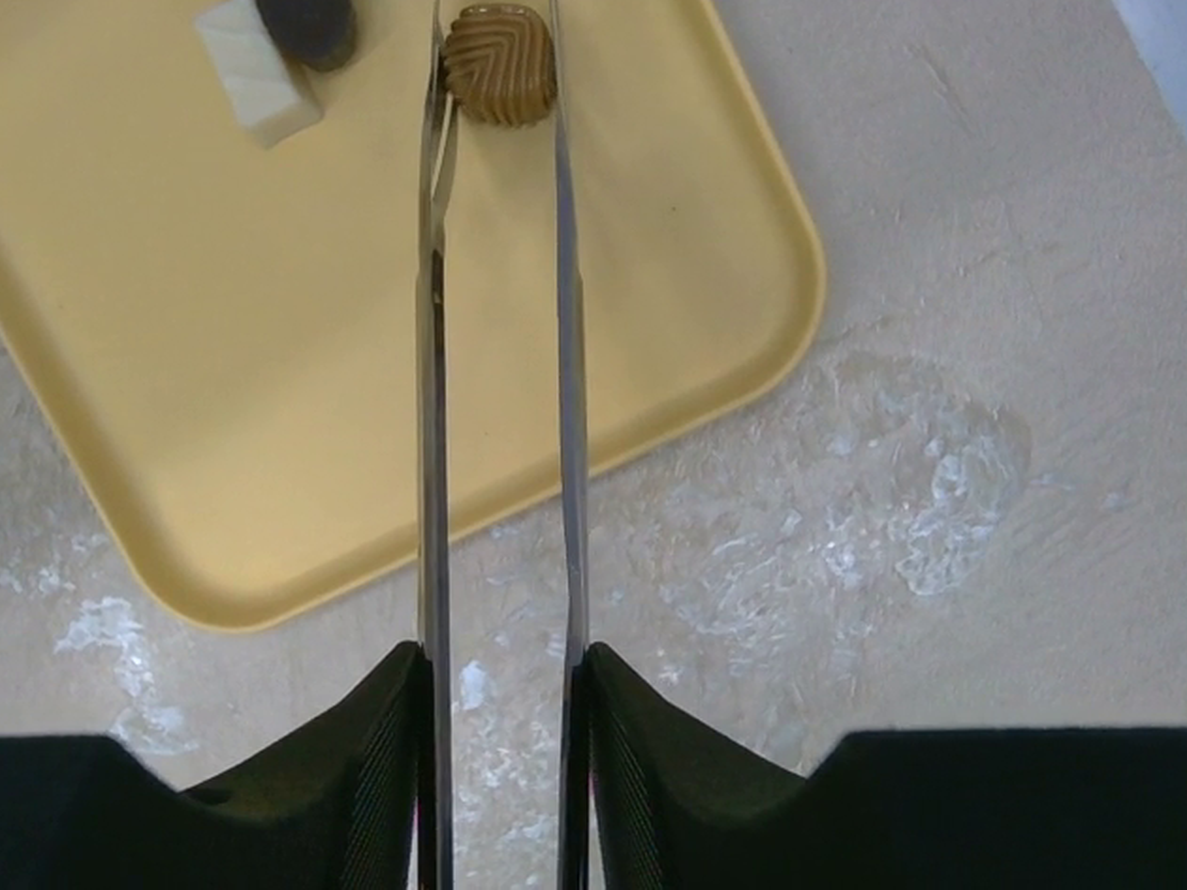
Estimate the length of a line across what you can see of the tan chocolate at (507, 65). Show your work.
Physical size ≈ 2.8 cm
Edge pixels: (446, 65), (553, 65)
Size in pixels = 553 − 446 = 107 px
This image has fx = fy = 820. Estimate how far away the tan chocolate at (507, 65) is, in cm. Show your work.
Depth = focal length × physical size ÷ size in pixels = 820 × 2.8 ÷ 107 = 21.5 cm
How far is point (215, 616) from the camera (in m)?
0.26
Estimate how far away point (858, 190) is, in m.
0.22
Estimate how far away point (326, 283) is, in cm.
24.0
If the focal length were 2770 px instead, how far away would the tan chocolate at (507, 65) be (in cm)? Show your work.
Depth = focal length × physical size ÷ size in pixels = 2770 × 2.8 ÷ 107 = 72.5 cm
